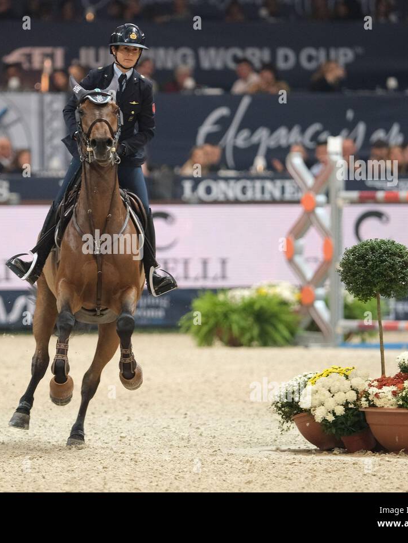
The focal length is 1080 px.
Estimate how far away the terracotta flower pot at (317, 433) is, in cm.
713.3
